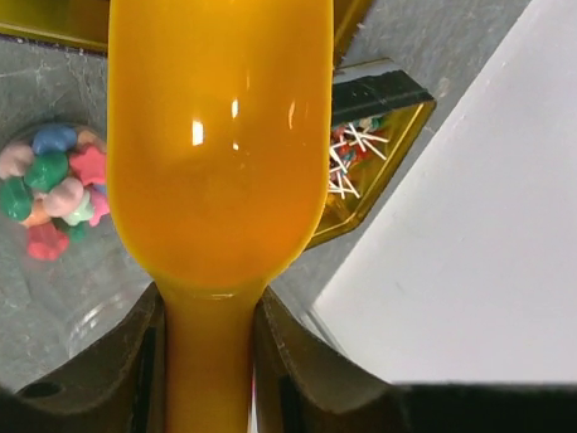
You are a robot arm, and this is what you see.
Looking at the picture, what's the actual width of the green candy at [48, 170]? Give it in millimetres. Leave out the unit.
17
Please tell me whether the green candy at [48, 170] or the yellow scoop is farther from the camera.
green candy
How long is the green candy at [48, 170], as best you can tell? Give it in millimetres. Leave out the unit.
25
